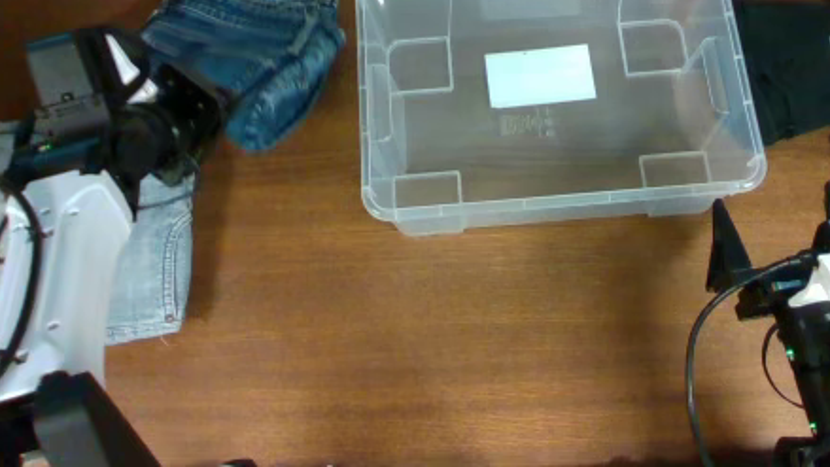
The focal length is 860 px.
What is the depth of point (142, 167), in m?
0.628
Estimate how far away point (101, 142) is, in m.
0.584
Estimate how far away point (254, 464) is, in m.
0.716
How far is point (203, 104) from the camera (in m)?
0.743
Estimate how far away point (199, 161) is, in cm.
78.0
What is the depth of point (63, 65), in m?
0.626
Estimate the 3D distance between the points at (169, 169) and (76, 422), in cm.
38.0
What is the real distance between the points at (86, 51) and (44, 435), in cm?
32.1
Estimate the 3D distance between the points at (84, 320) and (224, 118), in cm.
30.7
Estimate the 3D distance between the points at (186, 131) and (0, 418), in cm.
33.6
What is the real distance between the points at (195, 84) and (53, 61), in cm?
13.3
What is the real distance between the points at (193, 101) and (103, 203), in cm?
20.2
